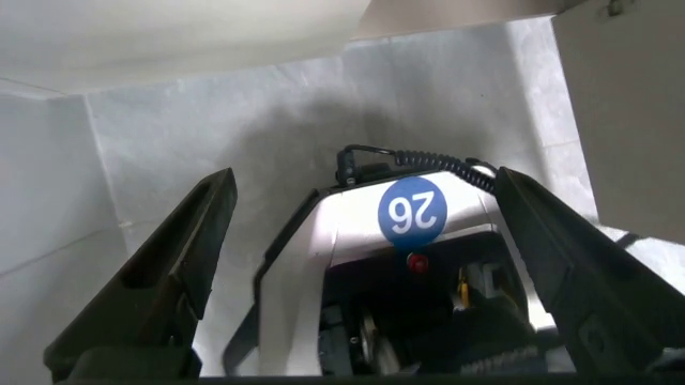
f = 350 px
Of the spot at pixel (493, 119) and the spot at pixel (30, 150), which sits deeper in the scene?
A: the spot at pixel (493, 119)
B: the spot at pixel (30, 150)
A
The spot at pixel (195, 140): more than 1000 mm from the lens or not?
A: No
B: Yes
A
What's the 3D distance the spot at pixel (329, 148) to the spot at pixel (493, 119)?
A: 357 mm
B: 660 mm
A
The spot at pixel (515, 34) — depth?
A: 701 mm
B: 341 mm
C: 1443 mm
D: 2969 mm
A
Estimate the camera's range to the spot at pixel (259, 178).
A: 1000 mm
B: 660 mm
B
Assess if the spot at pixel (16, 274) is at a larger distance from the camera than the spot at pixel (329, 148).
A: Yes
B: No
B
need distance the spot at pixel (195, 140) to the spot at pixel (16, 274)
A: 321 mm
B: 496 mm
A
The spot at pixel (259, 178) to the spot at pixel (30, 150), how far?
A: 469 mm
B: 328 mm
B
